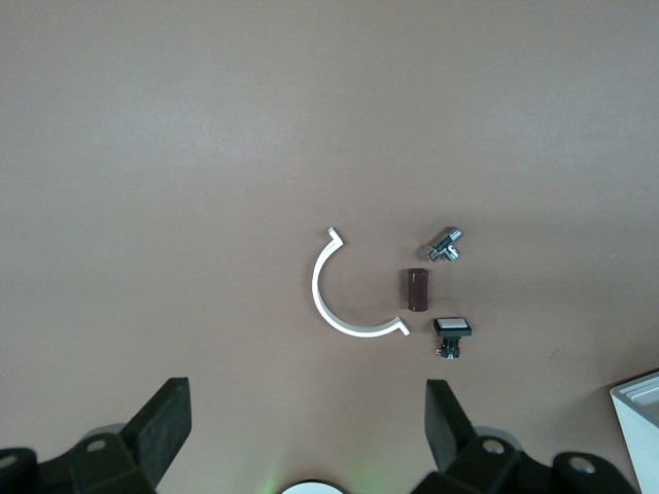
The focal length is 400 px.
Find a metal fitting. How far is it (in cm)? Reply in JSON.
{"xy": [443, 247], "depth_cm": 58.5}
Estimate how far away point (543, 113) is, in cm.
56.4
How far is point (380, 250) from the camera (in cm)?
60.5
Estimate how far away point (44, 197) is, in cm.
59.1
